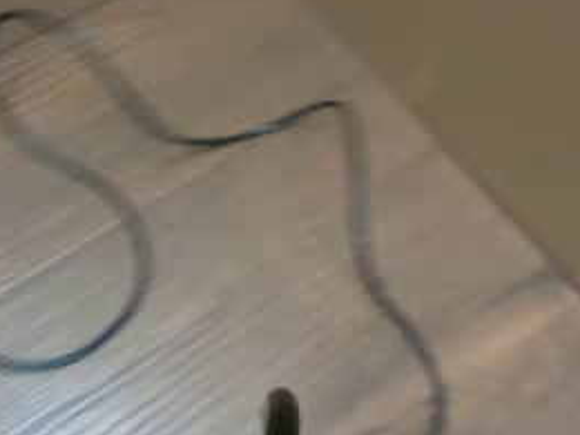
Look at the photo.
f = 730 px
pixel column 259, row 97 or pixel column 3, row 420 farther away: pixel column 259, row 97
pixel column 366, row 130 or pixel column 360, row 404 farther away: pixel column 366, row 130
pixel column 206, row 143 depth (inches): 21.6
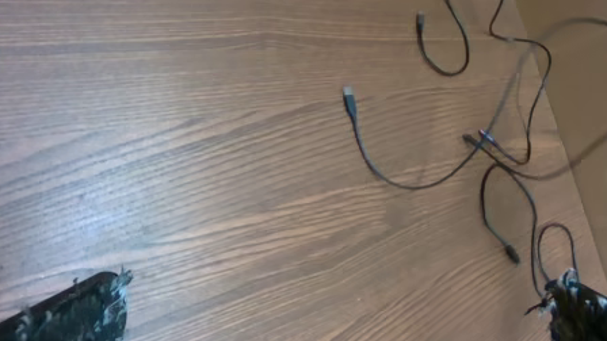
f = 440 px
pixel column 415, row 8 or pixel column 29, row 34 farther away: pixel column 415, row 8
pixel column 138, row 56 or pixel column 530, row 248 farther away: pixel column 530, row 248
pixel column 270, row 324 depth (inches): 19.9
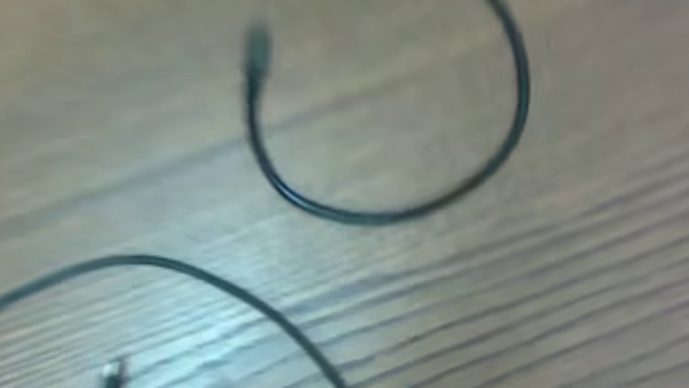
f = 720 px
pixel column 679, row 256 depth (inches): 13.5
